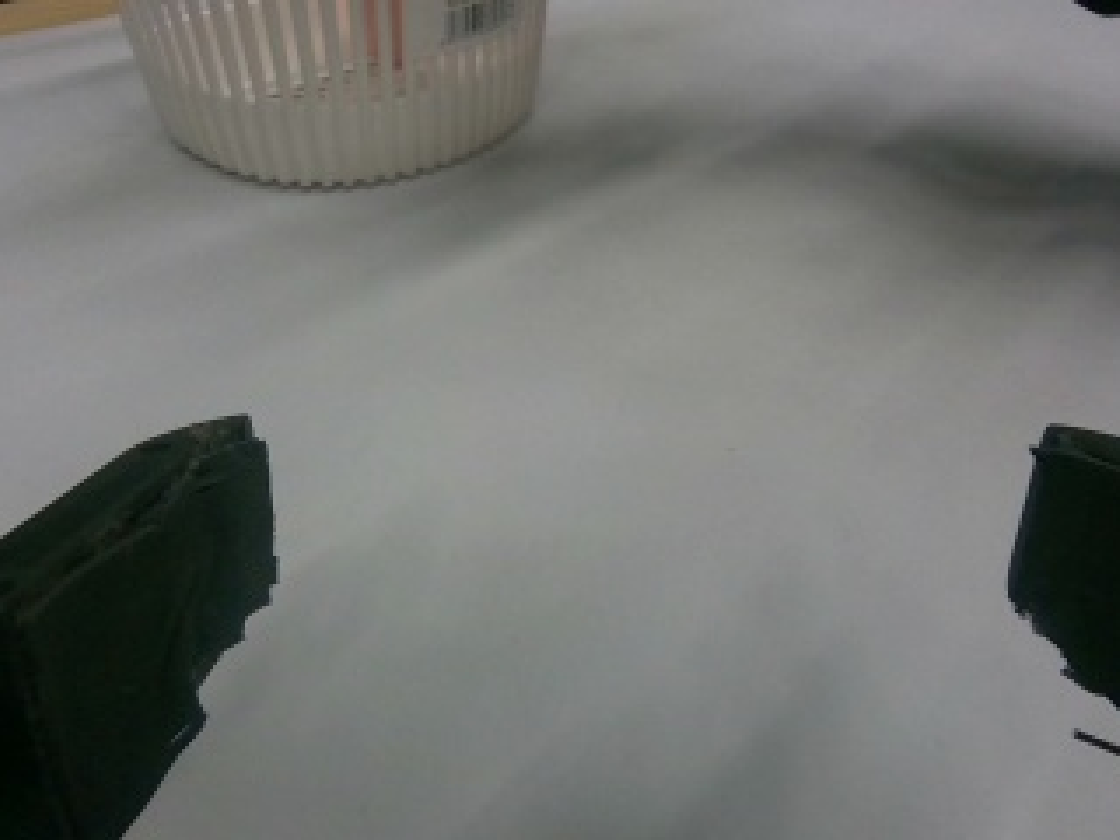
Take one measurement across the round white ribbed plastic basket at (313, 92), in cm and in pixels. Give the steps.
Real span ≈ 13.4 cm
Edges: (152, 92), (533, 92)
Span in the image = 533 - 152 = 381 px
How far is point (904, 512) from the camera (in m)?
0.190
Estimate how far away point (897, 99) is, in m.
0.361
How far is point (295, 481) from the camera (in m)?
0.179
